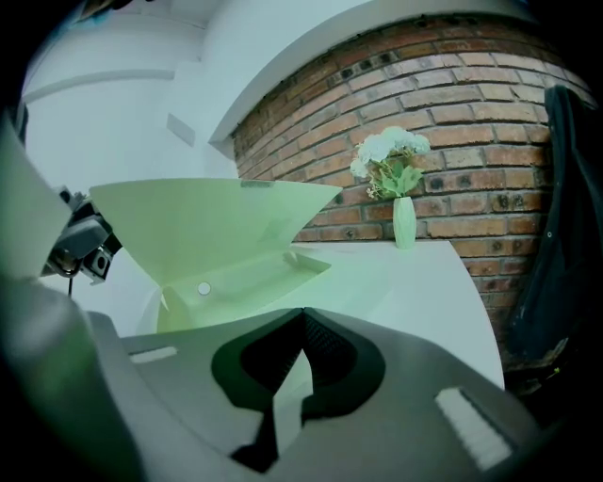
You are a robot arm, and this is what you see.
1. How far is pixel (220, 152) from pixel (277, 321)? Give it in millimeters.
972
2. How far is pixel (214, 123) from pixel (364, 184)? Give it in millimeters.
787
3. How far is pixel (256, 131) from pixel (383, 184)? Give it in millimeters.
663
4. Need depth of pixel (220, 152) from the camera. Give it in millimeters.
707
5. Which is at a greater distance from the camera, pixel (214, 123) or pixel (277, 321)?
pixel (214, 123)
